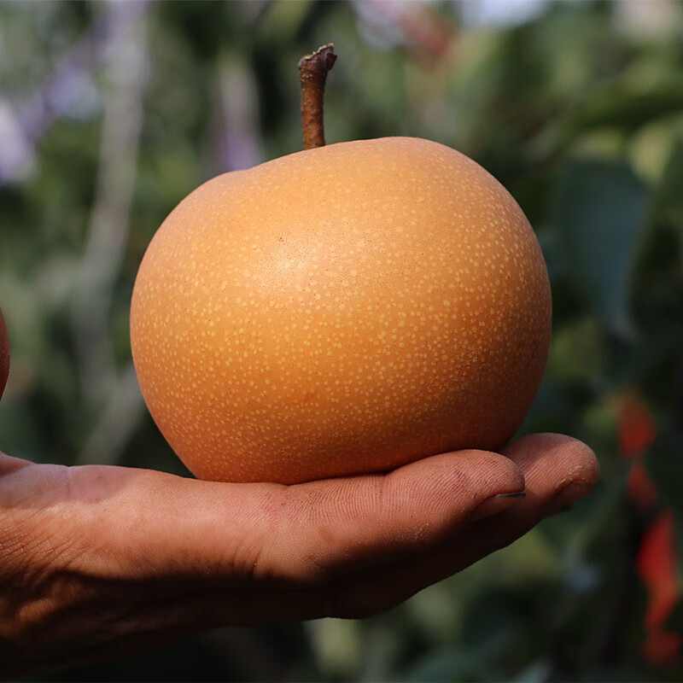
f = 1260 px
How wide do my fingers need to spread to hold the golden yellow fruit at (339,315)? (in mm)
Approximately 90mm.

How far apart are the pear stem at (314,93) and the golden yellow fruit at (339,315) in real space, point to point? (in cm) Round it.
Approximately 6cm.

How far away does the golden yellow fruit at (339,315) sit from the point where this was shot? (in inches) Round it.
Approximately 10in.

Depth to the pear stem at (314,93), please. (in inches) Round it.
Approximately 12in.

